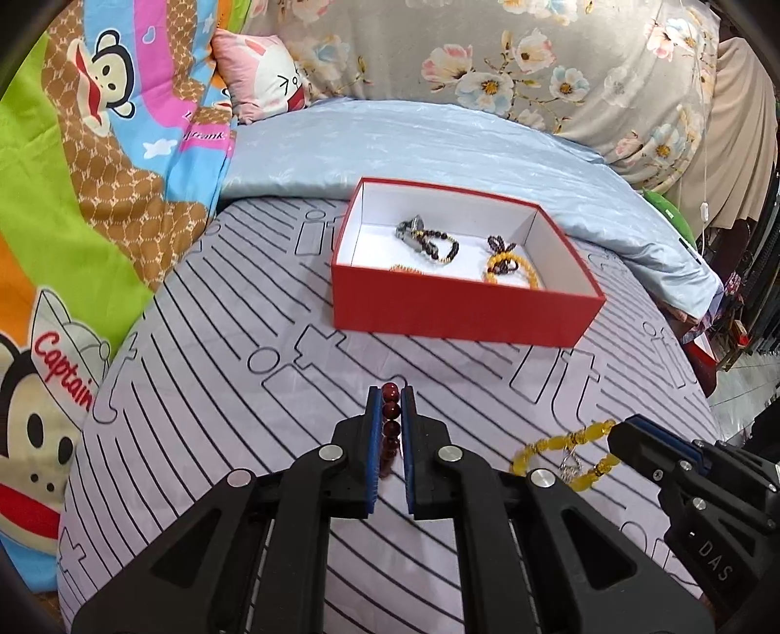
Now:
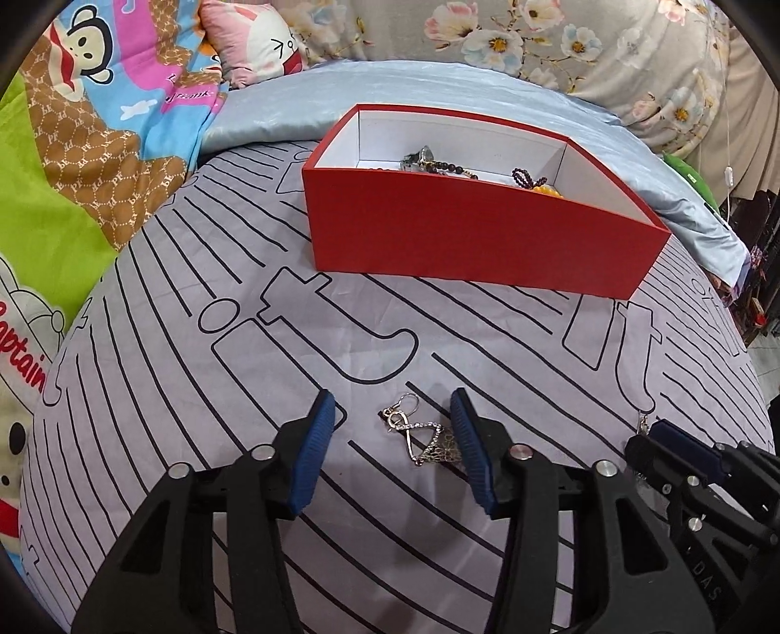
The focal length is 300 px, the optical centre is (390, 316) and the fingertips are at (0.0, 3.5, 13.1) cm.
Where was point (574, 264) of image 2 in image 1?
[523, 326]
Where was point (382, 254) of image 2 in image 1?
[382, 320]
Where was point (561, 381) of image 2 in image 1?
[508, 412]
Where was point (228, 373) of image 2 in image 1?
[276, 403]
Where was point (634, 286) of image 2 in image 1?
[579, 337]
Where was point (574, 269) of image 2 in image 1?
[525, 329]
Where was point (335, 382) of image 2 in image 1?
[353, 410]
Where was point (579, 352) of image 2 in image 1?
[522, 391]
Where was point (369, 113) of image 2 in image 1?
[371, 186]
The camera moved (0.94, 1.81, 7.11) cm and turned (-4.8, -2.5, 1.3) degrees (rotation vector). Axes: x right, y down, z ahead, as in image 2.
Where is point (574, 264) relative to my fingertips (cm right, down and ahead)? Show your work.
Same point in image 1: (523, 326)
Lens distortion: too large to triangulate
Depth by eye: about 15.4 cm
Right of the camera: about 11.1 cm
Down from the camera: about -3.1 cm
Offset = (right, down, depth) - fingertips = (11.1, -3.1, 15.4) - (0.0, 3.5, 13.1) = (11.1, -6.6, 2.3) cm
Between the fingers? no
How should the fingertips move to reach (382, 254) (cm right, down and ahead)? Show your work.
Same point in image 1: (382, 320)
Lens distortion: small
Without the rotation = (382, 320) rotated by (4.8, 2.5, -1.3) degrees = (395, 295)
Disparity in y = 295 - 254 = 41 px
Pixels from centre = 295 - 316 = -21 px
Depth = (focal length * move down - pixels from centre * move ahead) / disparity = (300 * 1.81 - (-21) * 7.11) / 41 = (543 - (-149.31)) / 41 = 692.31 / 41 = 16.9 cm
Right of the camera = (x - centre x) * depth / focal length = (382 - 390) * 16.9 / 300 = -0.5 cm
Down from the camera = (y - centre y) * depth / focal length = (254 - 316) * 16.9 / 300 = -3.5 cm
Offset = (right, down, depth) - fingertips = (-0.5, -3.5, 16.9) - (0.0, 3.5, 13.1) = (-0.5, -7.0, 3.8) cm
Between the fingers? no
